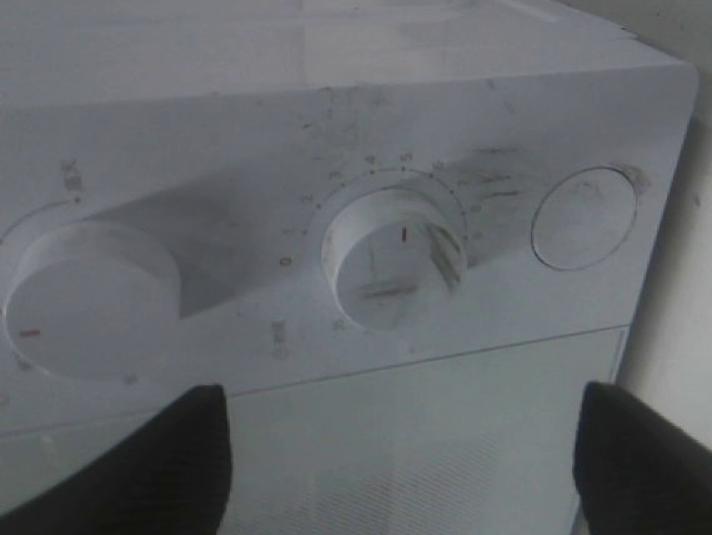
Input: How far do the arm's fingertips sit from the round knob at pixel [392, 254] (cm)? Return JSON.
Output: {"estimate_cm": 5.2}
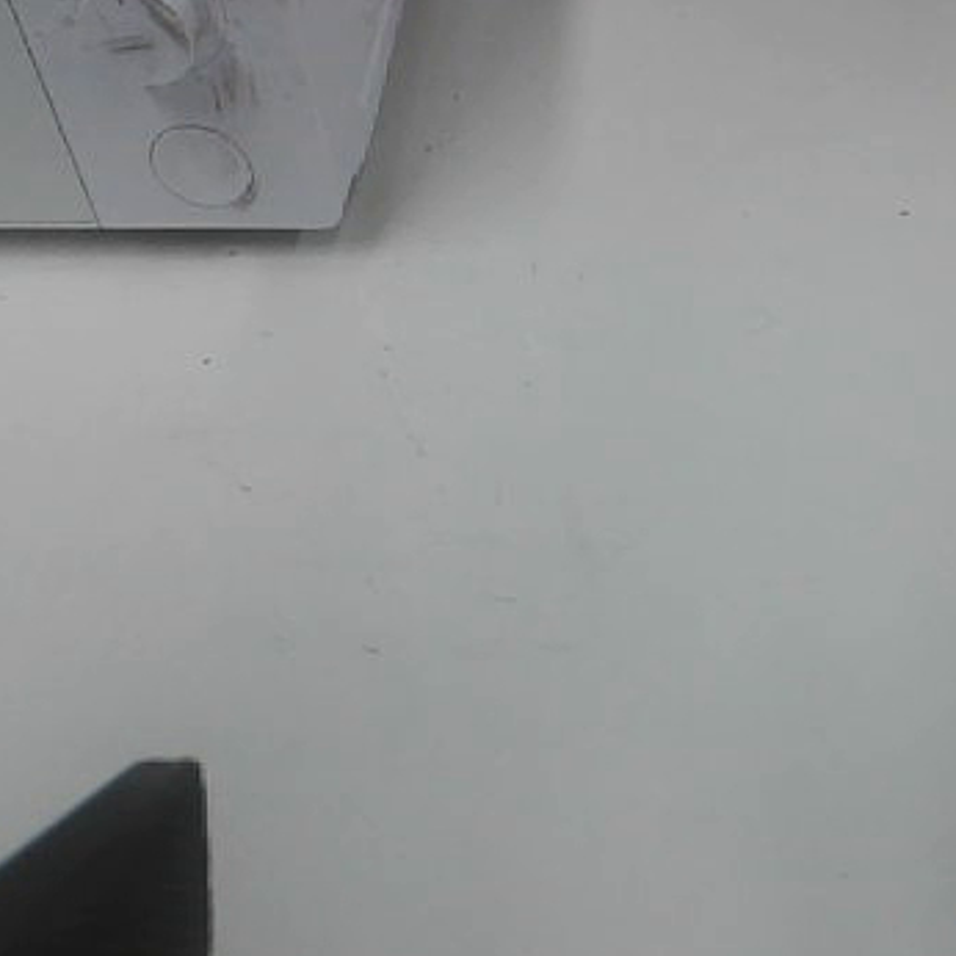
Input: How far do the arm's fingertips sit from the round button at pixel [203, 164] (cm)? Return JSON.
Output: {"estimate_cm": 43.8}
